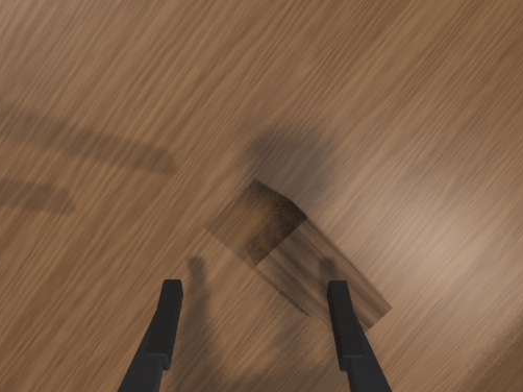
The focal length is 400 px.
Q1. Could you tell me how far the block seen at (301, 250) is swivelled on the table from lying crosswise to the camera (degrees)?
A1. 50 degrees

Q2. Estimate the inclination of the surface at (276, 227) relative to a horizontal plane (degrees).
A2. 90 degrees

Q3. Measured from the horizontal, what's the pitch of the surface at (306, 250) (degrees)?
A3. 0 degrees

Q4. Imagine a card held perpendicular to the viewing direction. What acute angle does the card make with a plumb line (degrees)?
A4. 62 degrees

